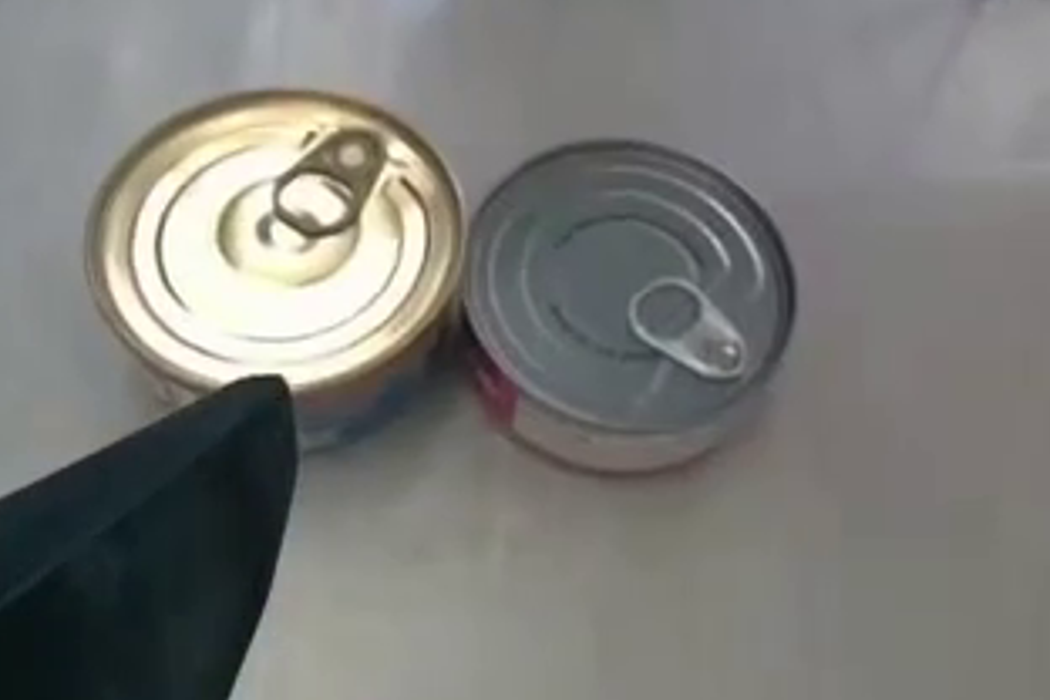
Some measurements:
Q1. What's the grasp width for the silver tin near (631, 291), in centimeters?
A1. Around 8.2 centimeters, I'd say.

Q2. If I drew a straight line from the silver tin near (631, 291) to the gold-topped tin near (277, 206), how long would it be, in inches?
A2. I get 3.5 inches.

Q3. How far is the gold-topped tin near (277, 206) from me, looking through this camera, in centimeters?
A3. The depth is 26.3 centimeters.

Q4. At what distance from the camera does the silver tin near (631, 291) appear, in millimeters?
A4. Somewhere near 273 millimeters.

